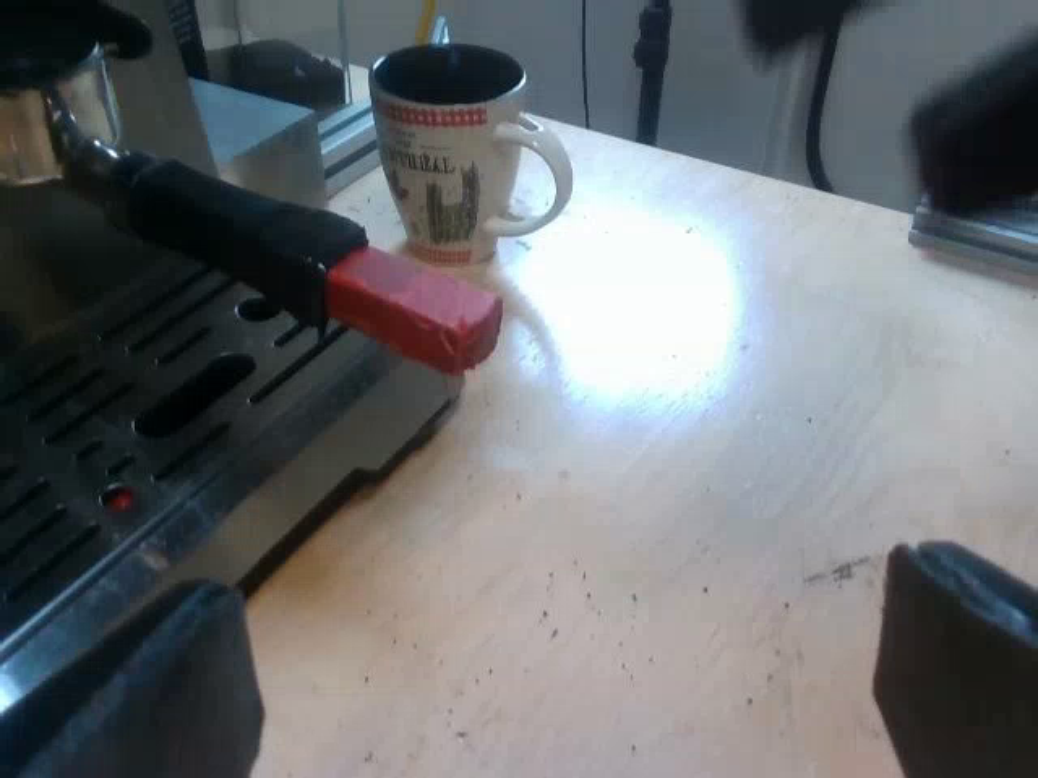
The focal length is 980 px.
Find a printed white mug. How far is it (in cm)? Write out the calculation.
Location: (454, 146)
Edge pixels: (437, 42), (498, 237)
Span in pixels = √((498 - 437)² + (237 - 42)²) = 204 px
Real span ≈ 10.8 cm
Depth = focal length · real span / span in pixels = 980 · 10.8 / 204 = 51.9 cm
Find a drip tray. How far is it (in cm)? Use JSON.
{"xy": [162, 406], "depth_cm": 37.5}
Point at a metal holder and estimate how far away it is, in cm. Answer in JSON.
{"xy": [51, 122], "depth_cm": 30.3}
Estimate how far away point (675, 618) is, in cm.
36.9
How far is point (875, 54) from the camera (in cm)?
145.6
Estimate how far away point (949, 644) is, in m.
0.10
